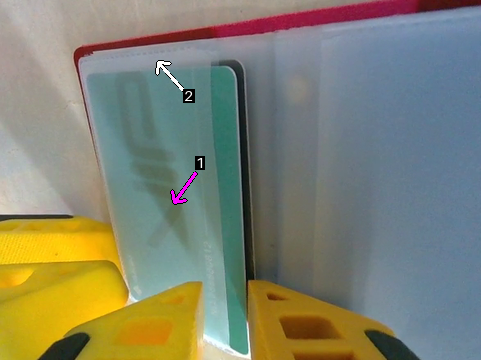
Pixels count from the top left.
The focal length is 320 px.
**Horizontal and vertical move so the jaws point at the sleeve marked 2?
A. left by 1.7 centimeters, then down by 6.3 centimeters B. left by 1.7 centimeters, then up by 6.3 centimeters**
B

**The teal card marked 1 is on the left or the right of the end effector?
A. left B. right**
A

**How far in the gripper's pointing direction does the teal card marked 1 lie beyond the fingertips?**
1.3 centimeters

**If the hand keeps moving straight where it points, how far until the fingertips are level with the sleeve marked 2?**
1.8 centimeters

